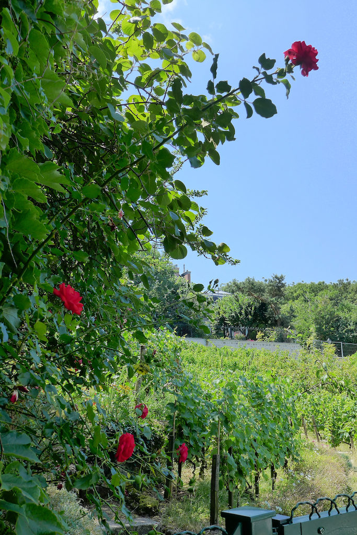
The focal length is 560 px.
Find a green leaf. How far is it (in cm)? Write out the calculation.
Location: (29, 189)
Opposite edges: (14, 180), (46, 199)
Apparent size = sqrt((46 - 14)^2 + (199 - 180)^2) = 37 px
Real size ≈ 9.0 cm
Distance = focal length * real size / apparent size = 560 * 9.0 / 37 = 136.2 cm
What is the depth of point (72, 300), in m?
1.86
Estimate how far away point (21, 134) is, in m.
1.44
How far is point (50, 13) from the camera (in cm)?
163.9
